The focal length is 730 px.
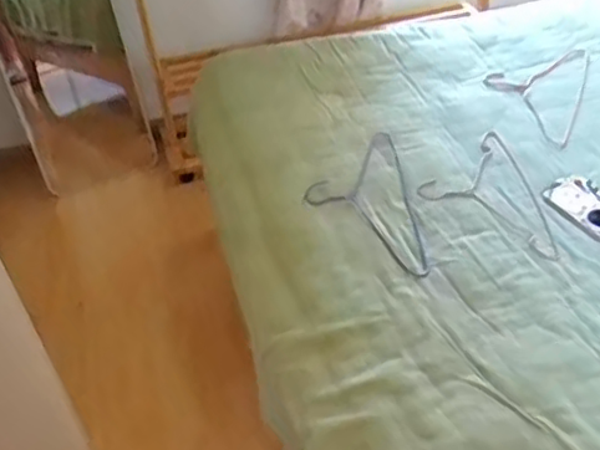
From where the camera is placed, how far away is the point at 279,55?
184.5 cm

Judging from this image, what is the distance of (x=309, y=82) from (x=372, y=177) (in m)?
0.411

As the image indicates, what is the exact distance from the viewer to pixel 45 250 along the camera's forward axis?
238.3 centimetres

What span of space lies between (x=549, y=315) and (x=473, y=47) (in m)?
0.908

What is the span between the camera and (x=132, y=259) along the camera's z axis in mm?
2281

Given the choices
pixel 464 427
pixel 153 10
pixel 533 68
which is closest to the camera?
pixel 464 427

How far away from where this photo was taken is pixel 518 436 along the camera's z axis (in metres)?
0.961

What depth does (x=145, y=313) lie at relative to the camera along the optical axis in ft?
7.028

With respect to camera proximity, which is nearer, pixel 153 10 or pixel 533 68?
pixel 533 68

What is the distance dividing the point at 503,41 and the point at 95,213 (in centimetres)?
137.2

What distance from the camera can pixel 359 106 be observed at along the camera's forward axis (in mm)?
1676

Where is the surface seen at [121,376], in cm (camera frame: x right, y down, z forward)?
(-49.0, 41.8, 202.8)

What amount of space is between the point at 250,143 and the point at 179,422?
749 millimetres

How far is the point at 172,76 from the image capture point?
2.389 m

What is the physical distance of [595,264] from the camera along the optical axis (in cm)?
124.0

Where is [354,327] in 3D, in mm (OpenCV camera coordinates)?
(84, 159, 1126)

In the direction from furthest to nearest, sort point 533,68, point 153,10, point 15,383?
point 153,10 > point 533,68 > point 15,383

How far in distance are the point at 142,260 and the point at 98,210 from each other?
0.918 ft

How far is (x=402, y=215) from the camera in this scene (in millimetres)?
1380

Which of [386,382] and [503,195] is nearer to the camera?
[386,382]

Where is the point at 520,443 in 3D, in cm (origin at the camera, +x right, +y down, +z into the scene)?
(29.5, 29.2, 95.3)

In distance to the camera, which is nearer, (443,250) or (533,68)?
(443,250)

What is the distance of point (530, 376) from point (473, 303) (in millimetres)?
173
